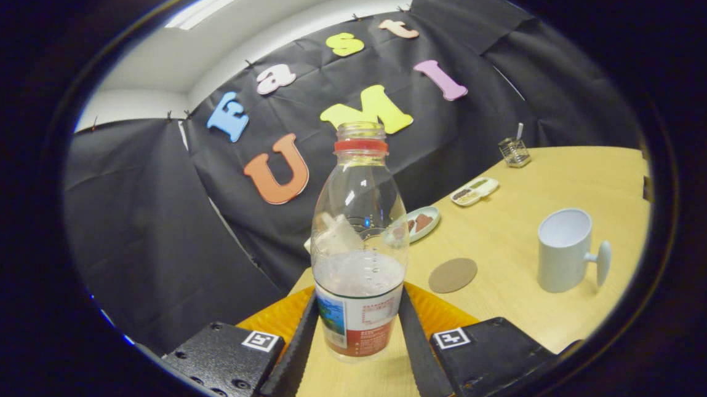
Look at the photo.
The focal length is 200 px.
Seen from the camera, the surface at (243, 82) lies further off than the surface at (248, 293) by about 12 centimeters.
The surface at (299, 224) lies at roughly 90 centimeters from the camera.
The surface at (466, 204) appears at a camera distance of 50 centimeters.
The image puts the surface at (495, 276) at a depth of 23 centimeters.
The actual distance between the surface at (299, 224) and the surface at (495, 276) is close to 82 centimeters.
The range from the camera to the surface at (256, 218) is 91 centimeters.
